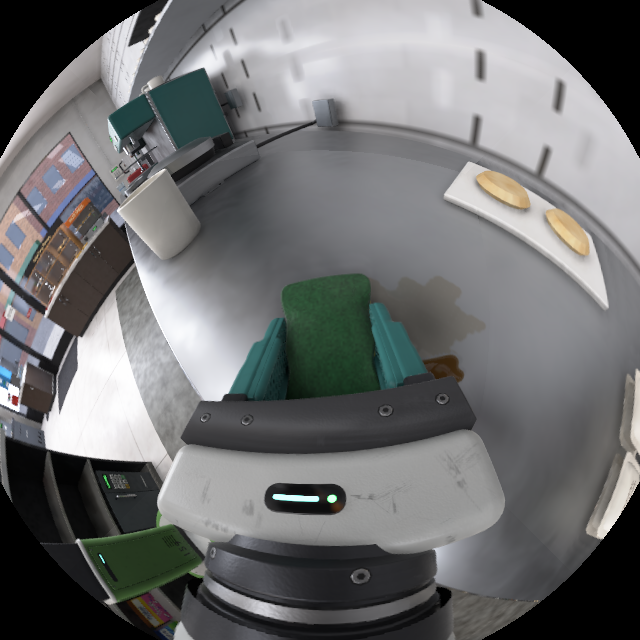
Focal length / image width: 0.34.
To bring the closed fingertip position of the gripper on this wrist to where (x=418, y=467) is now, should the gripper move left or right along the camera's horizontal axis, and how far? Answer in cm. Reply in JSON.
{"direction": "right", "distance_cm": 1.6}

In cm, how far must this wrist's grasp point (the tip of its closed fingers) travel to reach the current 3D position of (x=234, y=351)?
8.8

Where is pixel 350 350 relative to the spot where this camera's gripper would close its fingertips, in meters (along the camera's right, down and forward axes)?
(0.012, 0.013, -0.026)

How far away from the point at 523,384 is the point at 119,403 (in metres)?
2.432

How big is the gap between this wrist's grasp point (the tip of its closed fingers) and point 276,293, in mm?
72

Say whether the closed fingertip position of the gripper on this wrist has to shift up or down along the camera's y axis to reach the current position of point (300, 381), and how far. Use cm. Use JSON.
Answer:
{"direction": "down", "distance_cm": 3.1}

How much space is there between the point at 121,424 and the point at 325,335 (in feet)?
7.342

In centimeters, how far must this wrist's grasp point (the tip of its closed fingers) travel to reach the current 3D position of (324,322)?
1.6

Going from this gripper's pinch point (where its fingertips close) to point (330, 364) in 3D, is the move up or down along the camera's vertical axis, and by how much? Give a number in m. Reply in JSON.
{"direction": "down", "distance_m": 0.021}

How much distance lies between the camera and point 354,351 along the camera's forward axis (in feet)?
0.414

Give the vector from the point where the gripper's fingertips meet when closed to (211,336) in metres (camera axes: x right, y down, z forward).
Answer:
(-0.111, 0.011, 0.037)

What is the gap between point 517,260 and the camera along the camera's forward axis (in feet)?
0.545

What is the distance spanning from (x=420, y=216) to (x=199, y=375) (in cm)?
29.2

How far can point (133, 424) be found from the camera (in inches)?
45.54

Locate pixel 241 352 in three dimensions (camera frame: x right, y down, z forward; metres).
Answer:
(-0.068, 0.028, 0.176)

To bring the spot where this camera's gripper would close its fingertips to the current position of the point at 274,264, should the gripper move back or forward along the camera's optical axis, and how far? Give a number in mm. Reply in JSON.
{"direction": "forward", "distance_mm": 65}

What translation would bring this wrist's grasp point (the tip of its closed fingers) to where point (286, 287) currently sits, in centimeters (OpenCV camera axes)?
(-3.2, -3.0, 0.5)

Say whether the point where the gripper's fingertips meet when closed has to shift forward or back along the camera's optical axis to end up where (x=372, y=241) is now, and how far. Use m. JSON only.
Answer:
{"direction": "forward", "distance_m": 0.056}

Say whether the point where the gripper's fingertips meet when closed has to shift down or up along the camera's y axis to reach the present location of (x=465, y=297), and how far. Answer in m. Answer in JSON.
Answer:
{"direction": "up", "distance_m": 0.025}

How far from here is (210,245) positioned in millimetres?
265
